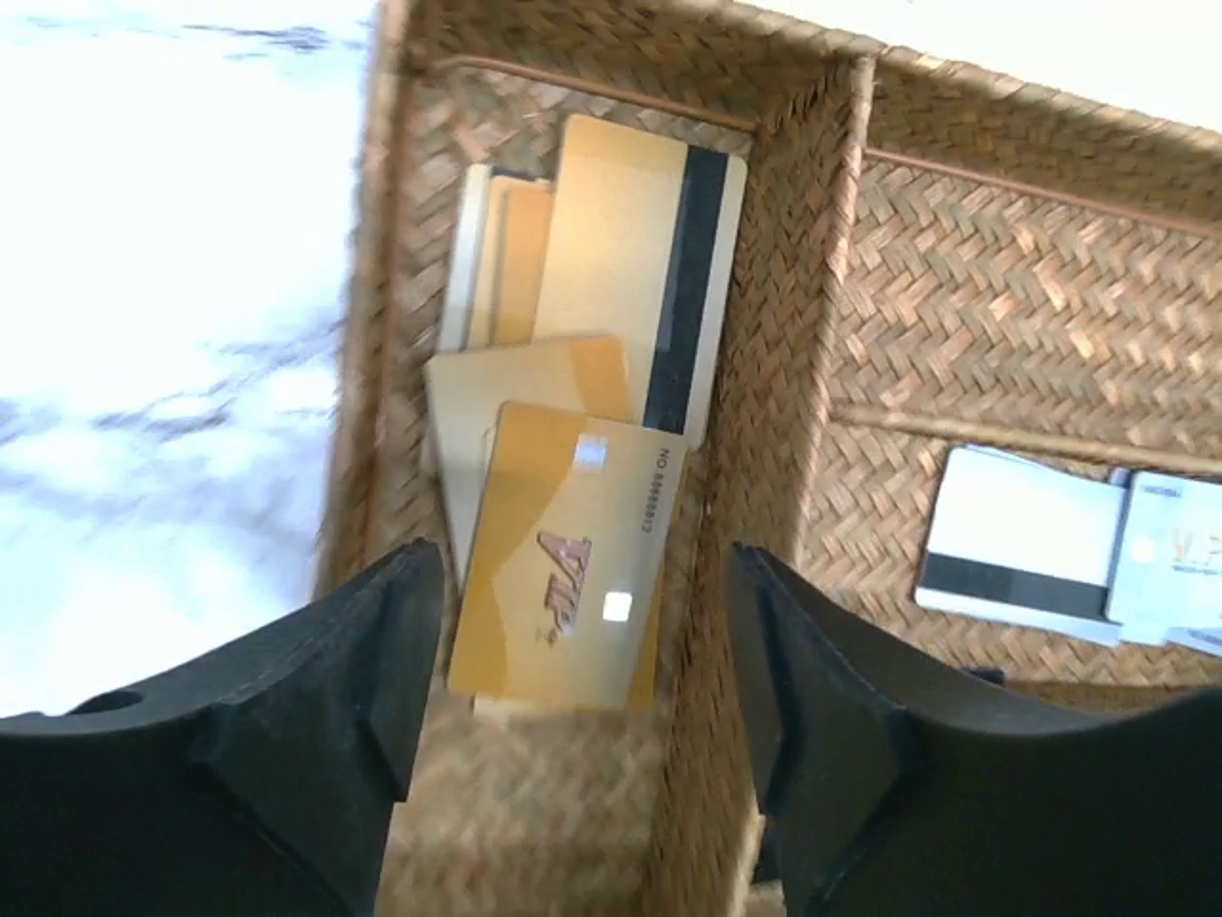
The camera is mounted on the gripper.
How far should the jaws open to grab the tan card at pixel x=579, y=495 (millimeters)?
53 mm
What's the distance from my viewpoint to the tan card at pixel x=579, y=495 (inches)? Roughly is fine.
8 in
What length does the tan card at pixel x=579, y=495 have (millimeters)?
83 mm
